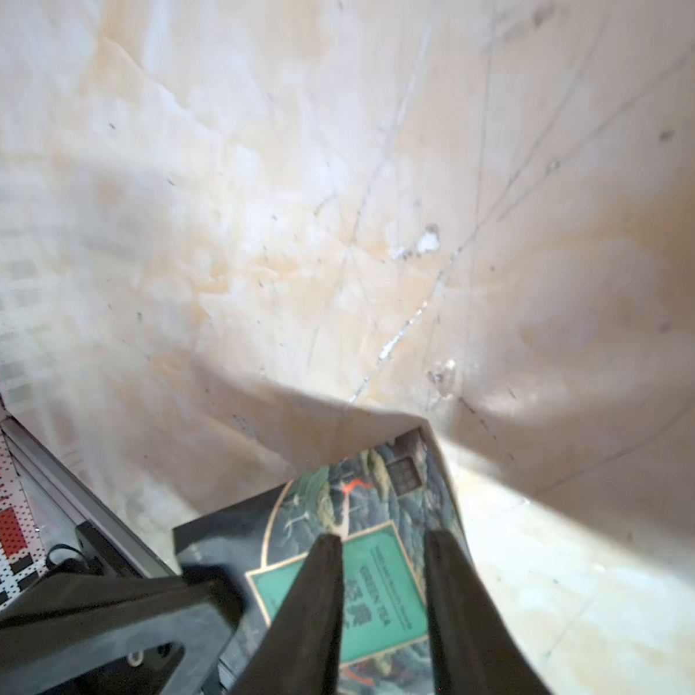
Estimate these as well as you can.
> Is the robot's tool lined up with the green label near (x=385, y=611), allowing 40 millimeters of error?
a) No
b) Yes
b)
